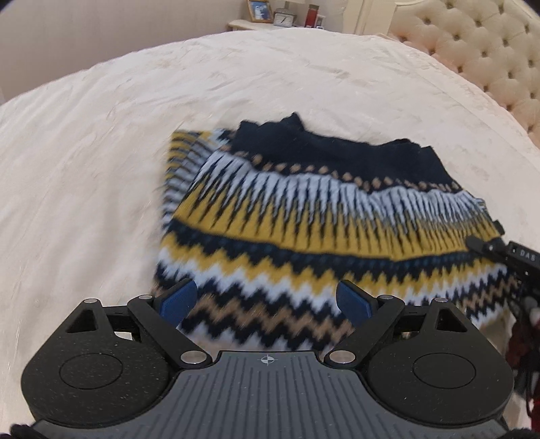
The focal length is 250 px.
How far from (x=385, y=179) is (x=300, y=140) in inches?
4.02

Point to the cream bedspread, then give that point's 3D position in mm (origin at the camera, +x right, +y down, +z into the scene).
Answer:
(101, 169), at (-168, -60, 217)

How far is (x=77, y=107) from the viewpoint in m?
0.260

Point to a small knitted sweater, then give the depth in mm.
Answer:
[303,216], 204 mm

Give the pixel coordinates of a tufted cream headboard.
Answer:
(489, 57)

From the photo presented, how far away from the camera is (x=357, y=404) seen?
43mm

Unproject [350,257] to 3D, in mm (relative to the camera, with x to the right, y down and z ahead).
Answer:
(66, 23, 186)

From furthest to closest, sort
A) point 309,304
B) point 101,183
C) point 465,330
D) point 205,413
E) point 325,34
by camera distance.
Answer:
point 325,34
point 101,183
point 309,304
point 465,330
point 205,413

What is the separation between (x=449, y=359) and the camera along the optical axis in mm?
49

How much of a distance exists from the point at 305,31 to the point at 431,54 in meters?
0.623

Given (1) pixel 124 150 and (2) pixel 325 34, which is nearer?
(1) pixel 124 150

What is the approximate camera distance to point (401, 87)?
1.623ft

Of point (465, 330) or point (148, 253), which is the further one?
point (148, 253)

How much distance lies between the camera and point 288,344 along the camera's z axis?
0.464 feet

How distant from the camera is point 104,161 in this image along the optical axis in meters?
0.223

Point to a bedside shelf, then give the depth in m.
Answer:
[246, 25], 0.952 m

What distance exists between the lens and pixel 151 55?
38.1 cm

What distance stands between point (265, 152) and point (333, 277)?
13.9cm

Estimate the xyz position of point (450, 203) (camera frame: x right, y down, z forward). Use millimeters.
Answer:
(221, -29, 242)

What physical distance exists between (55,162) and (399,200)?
0.381 meters

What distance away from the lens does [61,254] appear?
6.45 inches
